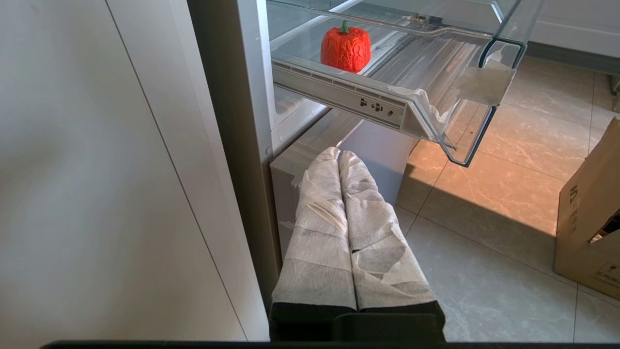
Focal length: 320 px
Depth reading at the spot at (360, 59)? Measure in cm.
Answer: 45.2 cm
Pick the nearer of the spot at (588, 55) and the spot at (248, 37).
Answer: the spot at (248, 37)
Tell me how far into the scene the spot at (481, 156) sits, measured from the camera. Measure in cm.
Answer: 159.1 cm
